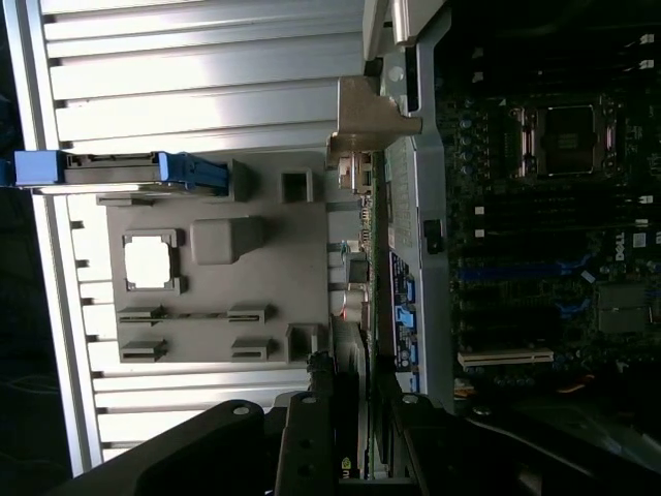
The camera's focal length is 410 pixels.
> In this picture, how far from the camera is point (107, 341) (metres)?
0.426 metres
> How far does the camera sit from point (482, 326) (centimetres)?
38.8 centimetres
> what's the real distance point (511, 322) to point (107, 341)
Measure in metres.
0.411 metres
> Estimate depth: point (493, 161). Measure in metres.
0.368 metres
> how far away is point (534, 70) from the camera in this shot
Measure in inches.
14.1 inches
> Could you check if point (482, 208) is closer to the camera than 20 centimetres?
No
